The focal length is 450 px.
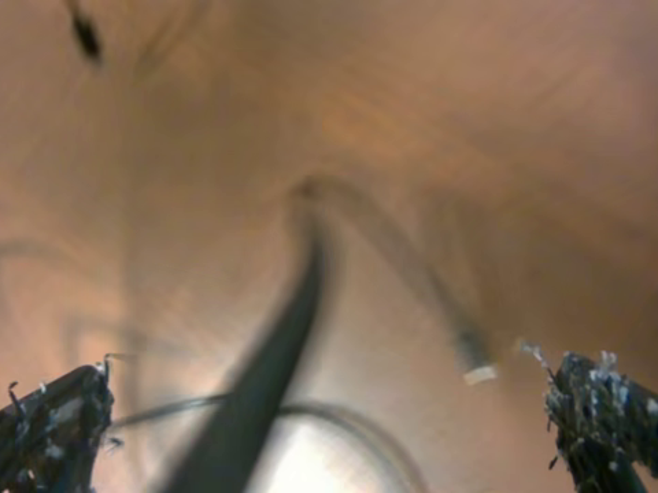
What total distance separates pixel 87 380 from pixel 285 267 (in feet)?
0.71

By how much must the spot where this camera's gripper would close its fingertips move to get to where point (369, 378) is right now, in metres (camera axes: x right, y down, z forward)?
(0.026, 0.043, 0.167)

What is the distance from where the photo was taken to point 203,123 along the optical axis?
1.134 ft

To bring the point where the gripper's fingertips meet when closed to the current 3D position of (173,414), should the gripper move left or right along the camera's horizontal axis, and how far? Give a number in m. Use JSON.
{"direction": "left", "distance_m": 0.098}

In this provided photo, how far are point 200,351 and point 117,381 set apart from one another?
6.6 cm

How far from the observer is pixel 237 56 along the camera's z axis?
14.01 inches

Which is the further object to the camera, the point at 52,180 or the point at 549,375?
the point at 52,180

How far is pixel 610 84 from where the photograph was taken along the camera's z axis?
0.28 m

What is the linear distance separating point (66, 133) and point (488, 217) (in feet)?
1.16

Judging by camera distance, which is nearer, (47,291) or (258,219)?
(258,219)

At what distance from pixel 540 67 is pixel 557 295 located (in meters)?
0.15

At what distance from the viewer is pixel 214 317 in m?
0.30

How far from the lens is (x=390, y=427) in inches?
9.91

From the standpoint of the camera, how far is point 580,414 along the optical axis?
0.09 m

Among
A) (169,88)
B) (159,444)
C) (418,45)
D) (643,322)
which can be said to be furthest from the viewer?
(169,88)

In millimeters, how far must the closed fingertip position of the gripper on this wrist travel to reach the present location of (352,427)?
177

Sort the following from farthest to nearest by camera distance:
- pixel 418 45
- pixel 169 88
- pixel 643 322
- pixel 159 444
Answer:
1. pixel 169 88
2. pixel 418 45
3. pixel 159 444
4. pixel 643 322

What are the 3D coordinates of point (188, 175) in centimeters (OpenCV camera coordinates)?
(-10.7, -5.4, 33.5)

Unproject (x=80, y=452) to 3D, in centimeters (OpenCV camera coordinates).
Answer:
(-4.6, 3.8, 8.0)

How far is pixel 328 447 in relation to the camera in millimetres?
257

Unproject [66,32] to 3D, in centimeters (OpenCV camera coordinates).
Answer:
(-25.3, -20.7, 41.8)

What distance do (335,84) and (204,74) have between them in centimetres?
11.3

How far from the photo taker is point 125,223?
0.34m

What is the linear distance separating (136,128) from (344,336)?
9.61 inches

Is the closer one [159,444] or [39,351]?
[159,444]

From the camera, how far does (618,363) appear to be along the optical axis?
0.23m

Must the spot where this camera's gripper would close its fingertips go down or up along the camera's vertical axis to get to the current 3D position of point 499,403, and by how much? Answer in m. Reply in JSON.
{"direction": "down", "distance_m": 0.050}
